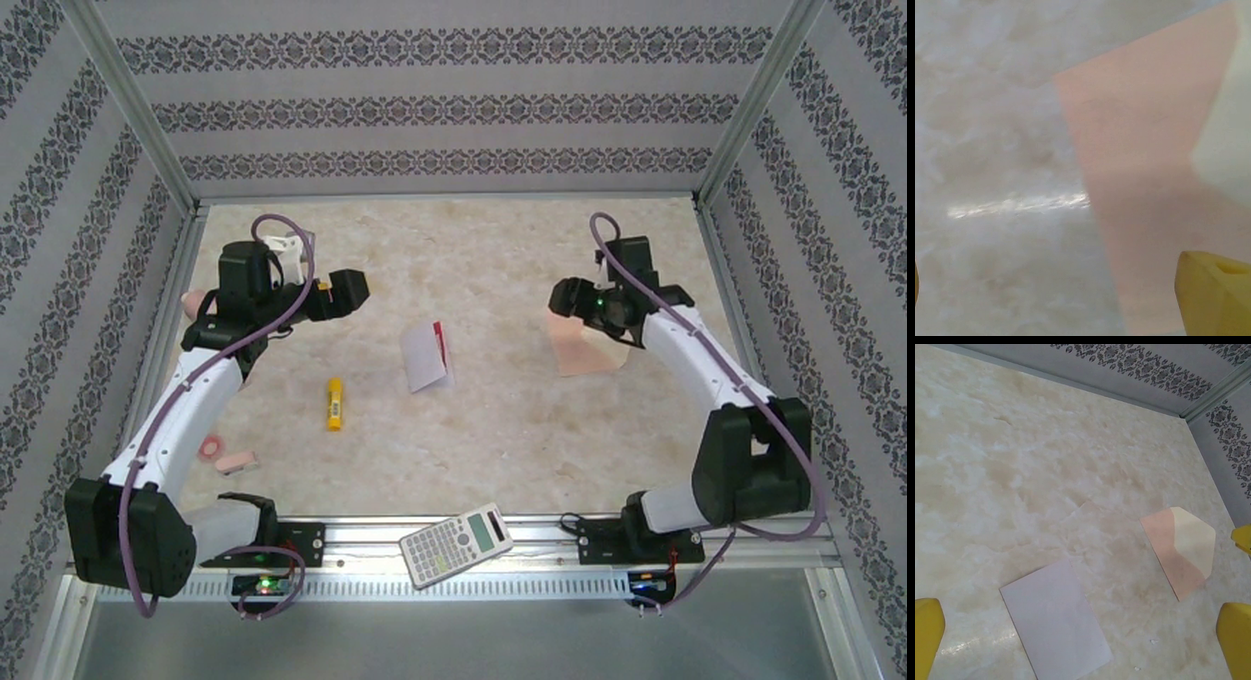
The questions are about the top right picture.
### Determine whether the envelope @ (1155, 183) is within 6 centimeters of the end-effector fingertips. Yes or no?
no

